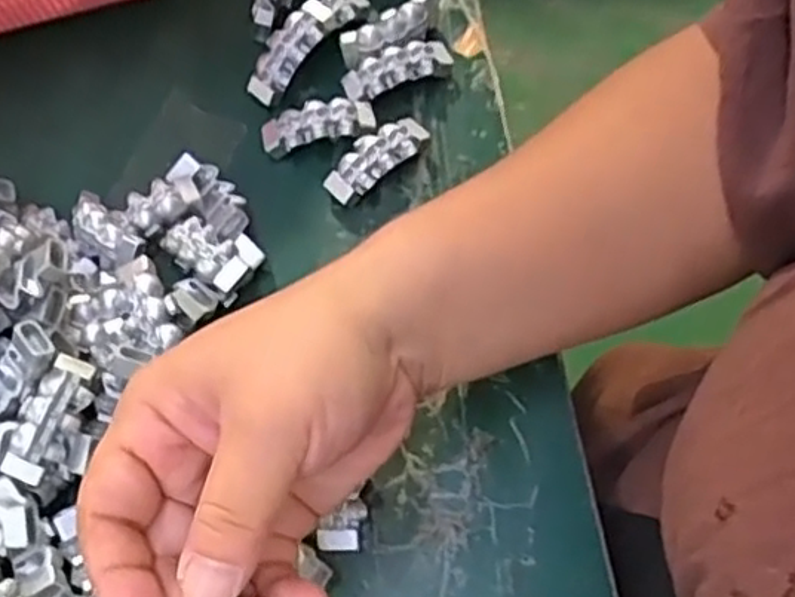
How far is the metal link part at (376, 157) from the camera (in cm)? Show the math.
Endpoints: (328, 193), (418, 123)
Actual size ≈ 4.8 cm
Apparent size = √((418 − 328)² + (193 − 123)²) = 114 px
Focal length ≈ 870 px
Distance from the camera = focal length × actual size / apparent size = 870 × 4.8 / 114 = 36.6 cm
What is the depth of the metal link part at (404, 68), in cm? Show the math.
Endpoints: (342, 88), (449, 50)
Actual size ≈ 5.0 cm
Apparent size = √((449 − 342)² + (88 − 50)²) = 114 px
Distance from the camera = focal length × actual size / apparent size = 870 × 5.0 / 114 = 38.2 cm
